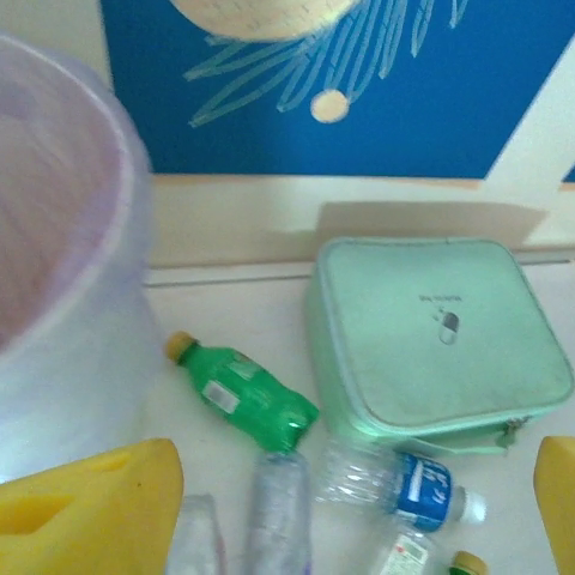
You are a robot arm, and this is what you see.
If the image were rotated by two quarter turns, would the yellow cap at column 180, row 340 sit on the left or right?
Answer: right
To keep clear of the yellow cap at column 180, row 340, which way should the gripper head, left or right, from the camera's view?
Answer: right
